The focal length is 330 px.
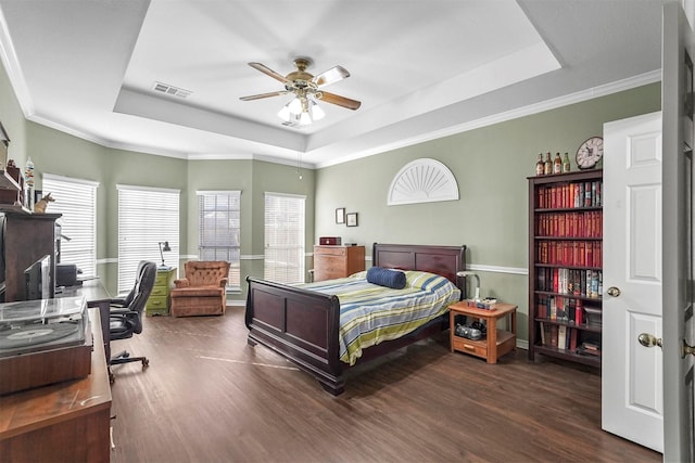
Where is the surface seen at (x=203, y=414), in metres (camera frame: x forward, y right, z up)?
(2.49, -1.08, -1.38)

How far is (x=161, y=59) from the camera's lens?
3195 mm

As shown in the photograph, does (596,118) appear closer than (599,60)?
No

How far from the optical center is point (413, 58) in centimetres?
323

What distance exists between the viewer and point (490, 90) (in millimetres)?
3355

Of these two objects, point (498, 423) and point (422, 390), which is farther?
point (422, 390)

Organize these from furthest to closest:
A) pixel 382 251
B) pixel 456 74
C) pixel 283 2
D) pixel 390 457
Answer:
pixel 382 251 > pixel 456 74 > pixel 283 2 > pixel 390 457

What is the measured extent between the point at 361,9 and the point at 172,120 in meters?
2.93

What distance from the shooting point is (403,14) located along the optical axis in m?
2.60

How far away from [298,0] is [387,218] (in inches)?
137

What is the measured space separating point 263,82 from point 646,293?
387 cm

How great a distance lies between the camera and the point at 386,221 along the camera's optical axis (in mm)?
5453

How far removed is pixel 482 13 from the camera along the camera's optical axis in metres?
2.57

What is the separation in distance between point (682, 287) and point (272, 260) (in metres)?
5.94

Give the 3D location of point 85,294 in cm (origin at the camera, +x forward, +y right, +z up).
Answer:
(309, -245, -59)

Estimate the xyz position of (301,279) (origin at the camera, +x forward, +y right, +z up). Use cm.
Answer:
(678, -94, -98)

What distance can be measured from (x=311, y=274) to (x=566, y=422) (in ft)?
16.5

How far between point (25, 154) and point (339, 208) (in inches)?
173

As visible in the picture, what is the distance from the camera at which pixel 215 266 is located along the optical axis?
5.78 meters

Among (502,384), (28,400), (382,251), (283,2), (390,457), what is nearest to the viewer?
(28,400)

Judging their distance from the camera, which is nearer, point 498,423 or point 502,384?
point 498,423

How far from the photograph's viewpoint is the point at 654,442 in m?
2.07

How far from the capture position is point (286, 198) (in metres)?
6.61
